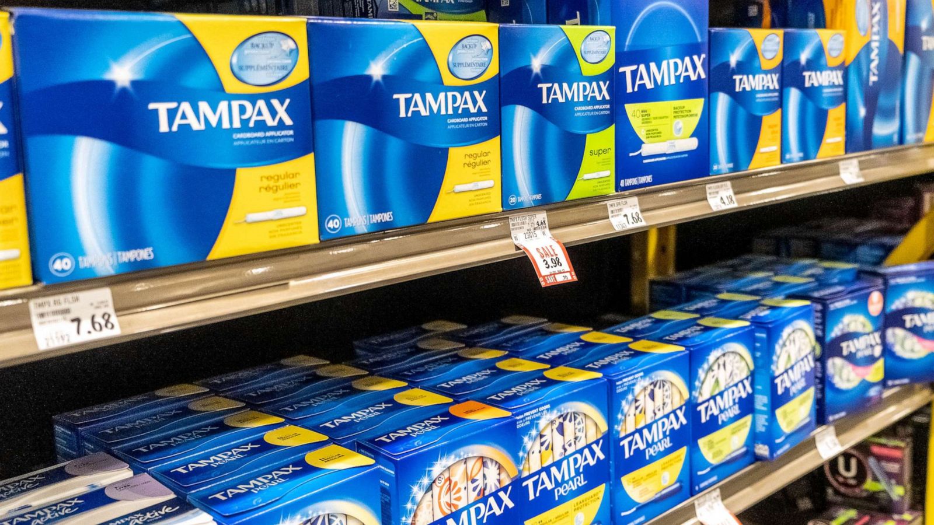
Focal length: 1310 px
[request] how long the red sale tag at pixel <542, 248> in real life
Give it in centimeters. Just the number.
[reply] 5.8
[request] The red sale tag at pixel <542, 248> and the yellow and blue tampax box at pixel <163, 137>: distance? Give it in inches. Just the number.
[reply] 12.3
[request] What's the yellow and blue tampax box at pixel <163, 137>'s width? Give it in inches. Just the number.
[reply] 6.2
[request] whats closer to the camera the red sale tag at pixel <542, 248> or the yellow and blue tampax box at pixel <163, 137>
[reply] yellow and blue tampax box
